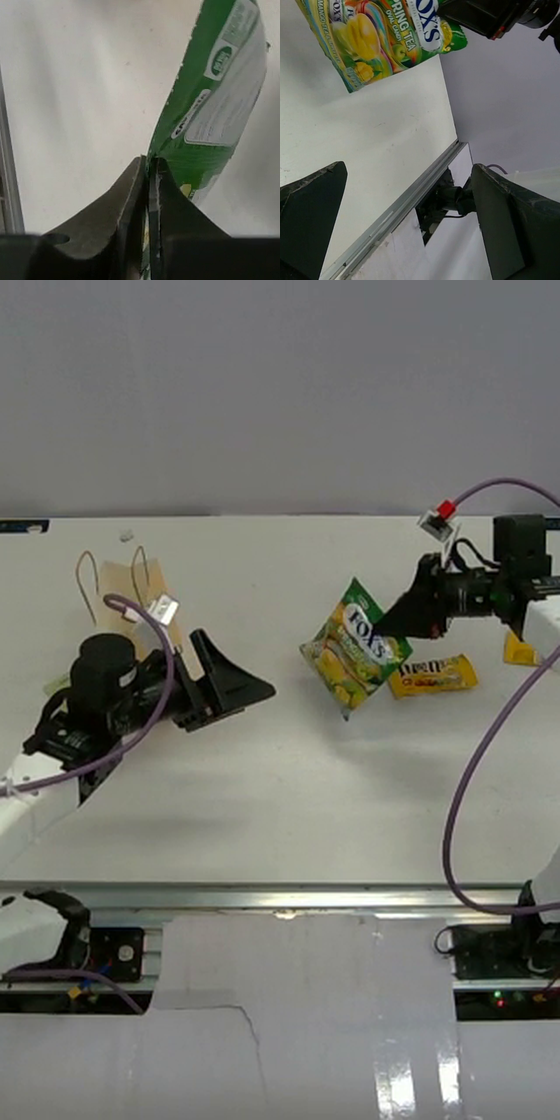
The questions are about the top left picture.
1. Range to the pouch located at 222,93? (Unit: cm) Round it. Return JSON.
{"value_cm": 14}
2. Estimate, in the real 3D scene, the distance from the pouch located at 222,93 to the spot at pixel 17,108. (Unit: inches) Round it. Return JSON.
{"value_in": 18}
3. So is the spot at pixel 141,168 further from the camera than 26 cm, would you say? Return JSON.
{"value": false}
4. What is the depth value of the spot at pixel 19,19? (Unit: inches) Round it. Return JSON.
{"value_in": 24}
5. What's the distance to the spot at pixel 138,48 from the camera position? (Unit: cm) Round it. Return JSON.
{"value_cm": 44}
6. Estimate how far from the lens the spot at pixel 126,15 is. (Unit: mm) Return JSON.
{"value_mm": 465}
